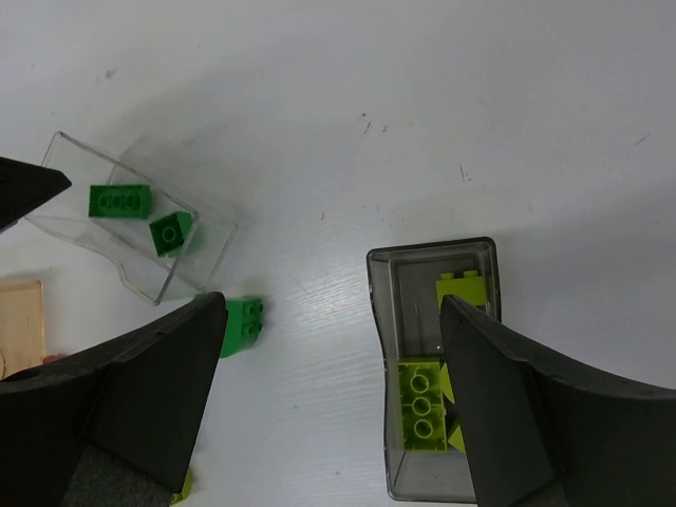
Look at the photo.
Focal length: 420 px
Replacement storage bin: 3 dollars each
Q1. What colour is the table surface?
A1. The table surface is a pale greyish white.

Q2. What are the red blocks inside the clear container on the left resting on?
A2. The blocks inside the clear container are green, not red, and they rest on the container's clear plastic.

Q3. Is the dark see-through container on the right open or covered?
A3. Open

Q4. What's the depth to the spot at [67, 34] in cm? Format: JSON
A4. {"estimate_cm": 42.6}

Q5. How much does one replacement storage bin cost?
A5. One replacement storage bin costs 3 dollars.

